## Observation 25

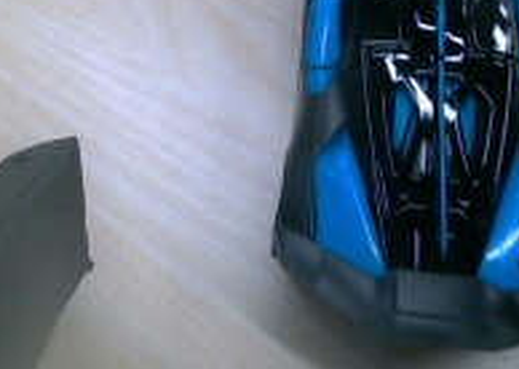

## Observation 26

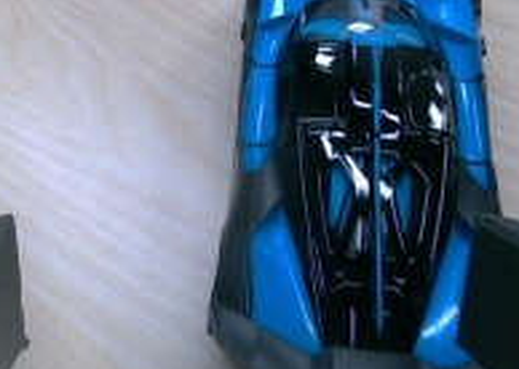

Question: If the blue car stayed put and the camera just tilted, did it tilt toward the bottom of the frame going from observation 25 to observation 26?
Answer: no

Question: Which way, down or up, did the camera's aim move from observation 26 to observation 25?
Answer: down

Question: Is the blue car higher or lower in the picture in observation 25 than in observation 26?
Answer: higher

